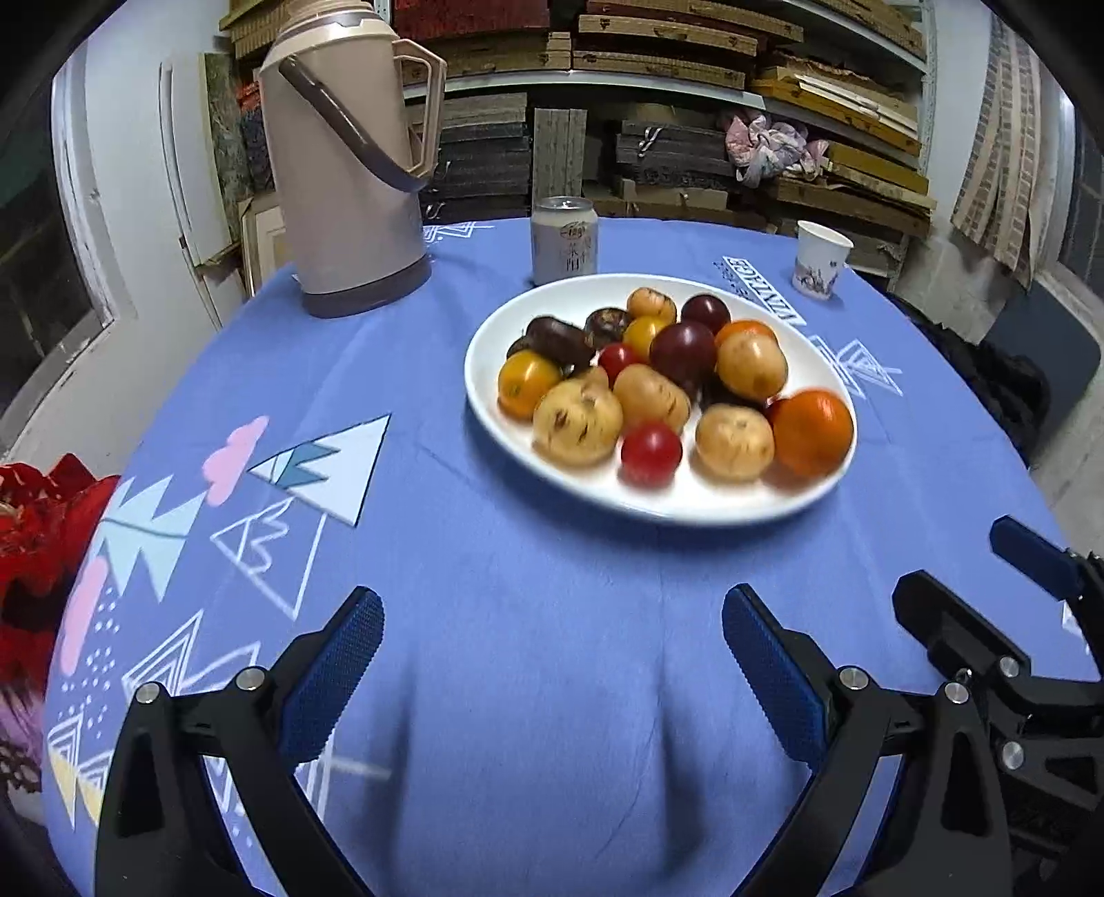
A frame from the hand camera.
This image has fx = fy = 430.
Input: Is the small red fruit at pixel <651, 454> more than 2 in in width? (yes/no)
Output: No
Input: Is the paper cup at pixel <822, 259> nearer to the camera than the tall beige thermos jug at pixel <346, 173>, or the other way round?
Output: The nearer one is the tall beige thermos jug.
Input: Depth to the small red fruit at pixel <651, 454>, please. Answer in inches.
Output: Somewhere near 8.2 in.
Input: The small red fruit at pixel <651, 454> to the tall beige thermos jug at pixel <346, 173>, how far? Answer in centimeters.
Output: Approximately 36.5 cm.
